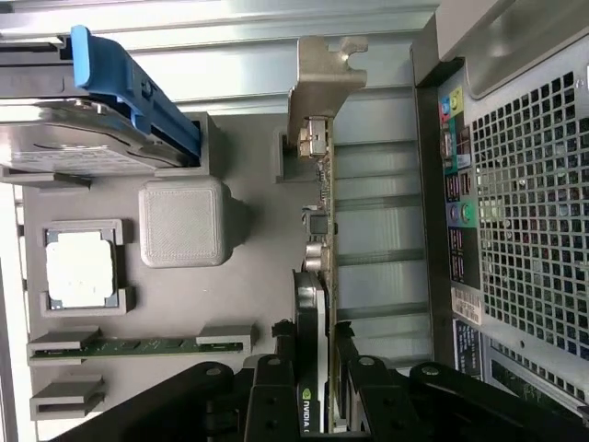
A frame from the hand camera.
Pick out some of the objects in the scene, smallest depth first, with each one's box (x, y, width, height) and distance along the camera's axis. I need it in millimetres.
- gray plastic holder: [29, 375, 76, 46]; 233 mm
- gray plastic holder: [27, 326, 74, 40]; 239 mm
- green RAM stick: [30, 336, 213, 26]; 241 mm
- gray plastic holder: [196, 325, 58, 30]; 241 mm

